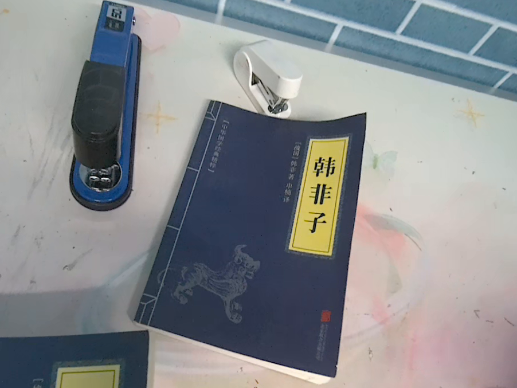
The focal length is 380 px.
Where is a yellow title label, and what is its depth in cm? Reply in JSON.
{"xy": [325, 160], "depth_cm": 29.0}
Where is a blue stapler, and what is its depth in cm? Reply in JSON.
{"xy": [104, 114], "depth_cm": 22.5}
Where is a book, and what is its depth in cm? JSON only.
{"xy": [245, 289], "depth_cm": 25.7}
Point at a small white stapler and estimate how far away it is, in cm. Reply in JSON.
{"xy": [267, 76], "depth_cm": 30.5}
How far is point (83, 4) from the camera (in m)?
0.329
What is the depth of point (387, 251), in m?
0.310
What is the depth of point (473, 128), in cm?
39.1
